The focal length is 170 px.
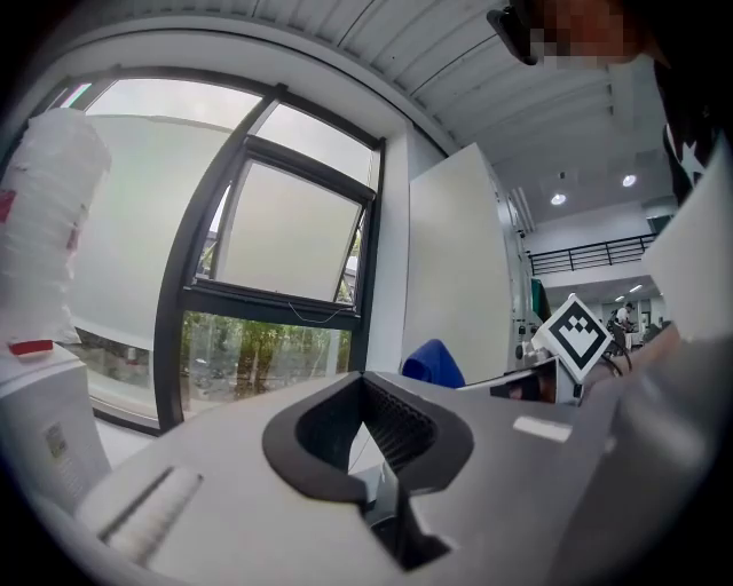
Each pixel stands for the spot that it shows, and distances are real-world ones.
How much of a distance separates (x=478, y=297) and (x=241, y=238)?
103.2 centimetres

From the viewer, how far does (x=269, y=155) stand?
717mm

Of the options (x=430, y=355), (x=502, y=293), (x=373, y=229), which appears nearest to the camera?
(x=430, y=355)

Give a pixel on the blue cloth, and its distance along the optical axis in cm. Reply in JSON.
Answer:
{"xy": [431, 364], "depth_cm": 15.9}

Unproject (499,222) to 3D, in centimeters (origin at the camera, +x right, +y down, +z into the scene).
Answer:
(44.7, -22.9, 46.6)

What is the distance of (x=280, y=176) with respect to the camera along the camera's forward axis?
814 mm

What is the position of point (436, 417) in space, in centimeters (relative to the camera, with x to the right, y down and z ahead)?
(2.8, 4.9, 5.6)

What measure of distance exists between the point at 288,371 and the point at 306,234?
2.521 feet

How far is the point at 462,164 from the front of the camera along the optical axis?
1.959 ft

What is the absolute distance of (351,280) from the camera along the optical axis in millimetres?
1002

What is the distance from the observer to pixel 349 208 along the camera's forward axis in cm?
105.9

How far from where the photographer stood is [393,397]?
0.239 feet

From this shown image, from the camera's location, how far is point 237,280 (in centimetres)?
71.0

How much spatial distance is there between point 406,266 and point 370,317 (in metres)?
0.346

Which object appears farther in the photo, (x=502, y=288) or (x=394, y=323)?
(x=394, y=323)

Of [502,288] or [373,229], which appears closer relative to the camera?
[502,288]

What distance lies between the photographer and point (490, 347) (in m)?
0.443

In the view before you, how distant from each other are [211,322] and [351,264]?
2.640ft
